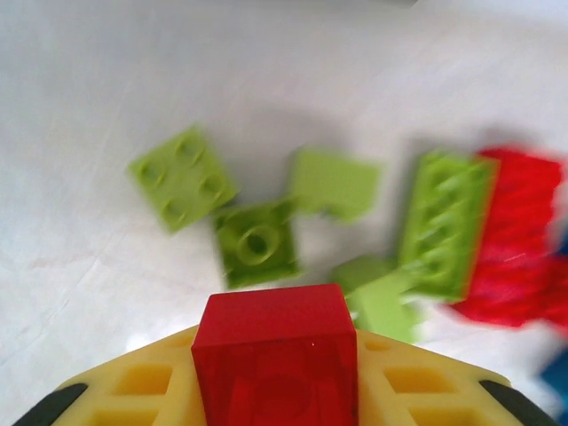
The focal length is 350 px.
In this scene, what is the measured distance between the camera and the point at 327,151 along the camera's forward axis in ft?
0.518

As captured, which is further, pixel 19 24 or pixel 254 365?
pixel 19 24

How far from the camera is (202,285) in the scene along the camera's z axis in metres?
0.158

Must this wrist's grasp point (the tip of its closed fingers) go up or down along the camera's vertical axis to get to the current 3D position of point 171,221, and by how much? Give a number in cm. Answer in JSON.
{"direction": "up", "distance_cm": 3.2}

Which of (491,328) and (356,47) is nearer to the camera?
(356,47)

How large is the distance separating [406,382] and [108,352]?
0.452 feet

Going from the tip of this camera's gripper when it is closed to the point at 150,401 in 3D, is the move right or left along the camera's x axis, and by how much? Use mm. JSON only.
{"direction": "left", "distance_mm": 22}

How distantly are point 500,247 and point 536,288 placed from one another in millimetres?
26

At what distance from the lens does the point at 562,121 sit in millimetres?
169

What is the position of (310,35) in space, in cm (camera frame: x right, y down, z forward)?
(1.4, -7.8, 15.2)

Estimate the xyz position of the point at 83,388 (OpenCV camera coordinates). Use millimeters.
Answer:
(-35, 31, 61)

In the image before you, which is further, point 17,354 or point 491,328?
point 491,328

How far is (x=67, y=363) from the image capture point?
0.155 meters

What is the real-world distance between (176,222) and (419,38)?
0.441 feet

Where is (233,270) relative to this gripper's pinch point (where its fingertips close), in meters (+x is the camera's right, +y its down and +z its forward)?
(-0.019, -0.013, 0.046)

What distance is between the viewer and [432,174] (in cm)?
15.3

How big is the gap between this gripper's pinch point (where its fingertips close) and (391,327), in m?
0.064

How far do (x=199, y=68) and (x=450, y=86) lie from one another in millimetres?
115

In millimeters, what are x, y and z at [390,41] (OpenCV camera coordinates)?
(50, -78, 156)

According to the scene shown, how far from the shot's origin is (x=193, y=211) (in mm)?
135

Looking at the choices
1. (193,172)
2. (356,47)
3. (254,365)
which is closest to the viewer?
(254,365)

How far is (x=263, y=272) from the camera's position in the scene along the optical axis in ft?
0.462

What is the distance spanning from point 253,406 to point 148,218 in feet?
0.343

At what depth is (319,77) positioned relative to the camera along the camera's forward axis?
0.154m

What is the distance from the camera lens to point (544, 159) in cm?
15.0

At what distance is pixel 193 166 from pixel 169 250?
4.4cm

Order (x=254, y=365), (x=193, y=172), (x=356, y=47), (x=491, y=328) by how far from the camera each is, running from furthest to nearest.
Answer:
(x=491, y=328)
(x=356, y=47)
(x=193, y=172)
(x=254, y=365)
